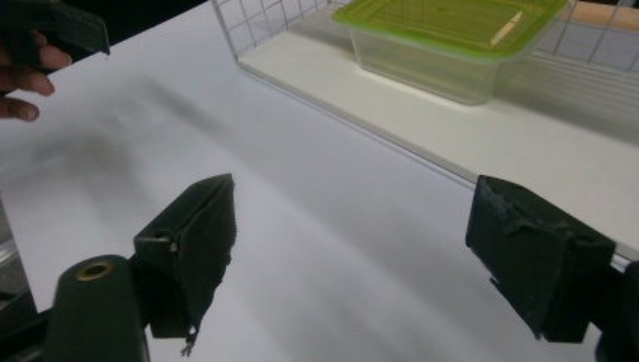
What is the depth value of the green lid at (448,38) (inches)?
9.1
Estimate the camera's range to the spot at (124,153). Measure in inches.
12.1
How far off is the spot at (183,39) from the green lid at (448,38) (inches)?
14.4
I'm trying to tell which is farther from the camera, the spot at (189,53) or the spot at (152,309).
spot at (189,53)
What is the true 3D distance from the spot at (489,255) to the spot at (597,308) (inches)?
1.0
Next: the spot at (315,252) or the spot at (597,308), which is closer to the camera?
spot at (597,308)
